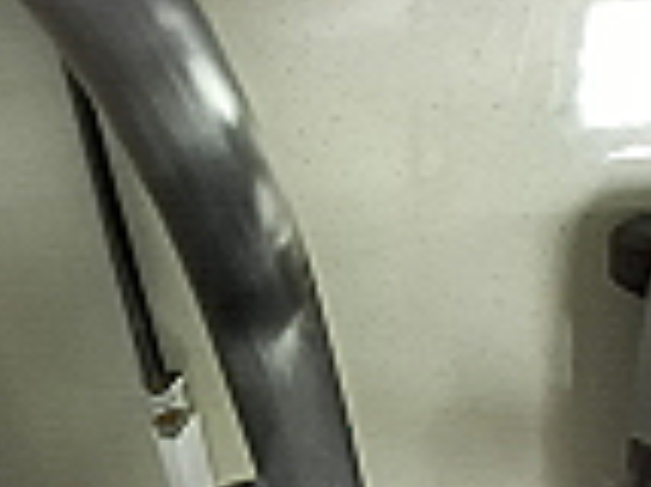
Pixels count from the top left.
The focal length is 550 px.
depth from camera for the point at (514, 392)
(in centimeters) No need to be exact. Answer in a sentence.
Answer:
The estimated depth of the point at (514, 392) from the camera is 81 cm.
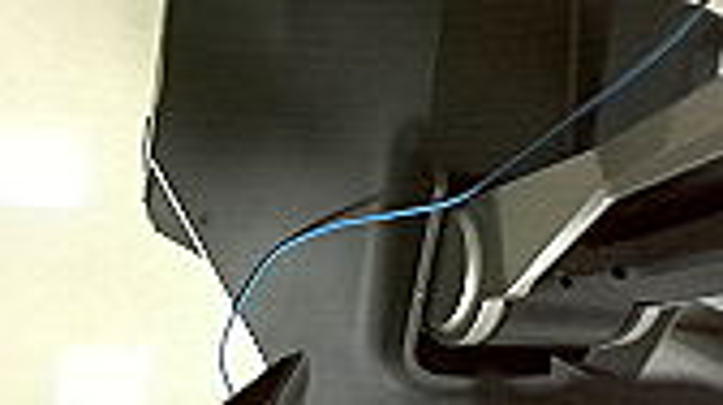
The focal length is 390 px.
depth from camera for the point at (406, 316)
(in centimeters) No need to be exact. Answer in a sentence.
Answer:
The estimated depth of the point at (406, 316) from the camera is 32 cm.
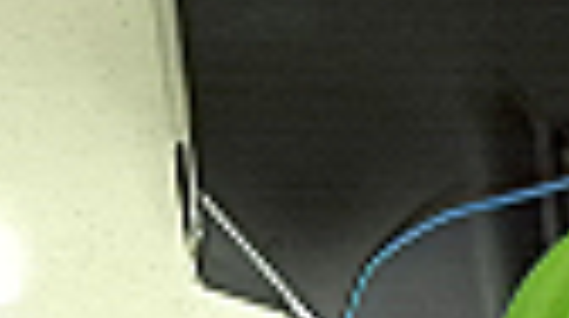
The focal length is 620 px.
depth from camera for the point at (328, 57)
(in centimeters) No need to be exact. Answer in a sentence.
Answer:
The estimated depth of the point at (328, 57) from the camera is 42 cm.
